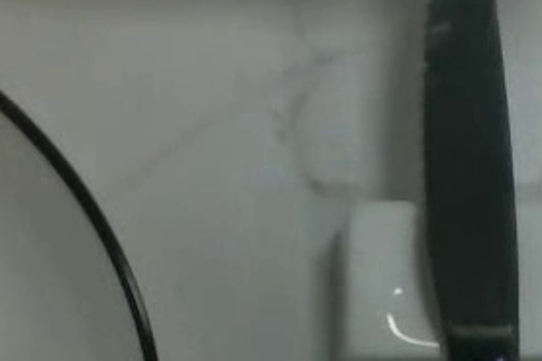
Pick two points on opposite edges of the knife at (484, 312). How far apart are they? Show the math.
Actual span ≈ 1.5 cm
Opposite edges: (437, 315), (519, 310)
Span in the image = √((519 − 437)² + (315 − 310)²) = 82 px
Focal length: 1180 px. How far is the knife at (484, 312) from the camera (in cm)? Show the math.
Depth = focal length × actual span ÷ span in the image = 1180 × 1.5 ÷ 82 = 21.6 cm
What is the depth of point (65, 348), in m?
0.229
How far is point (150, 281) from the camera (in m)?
0.236
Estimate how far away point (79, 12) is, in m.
0.244
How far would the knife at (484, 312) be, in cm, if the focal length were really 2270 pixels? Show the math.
Depth = focal length × actual span ÷ span in the image = 2270 × 1.5 ÷ 82 = 41.5 cm
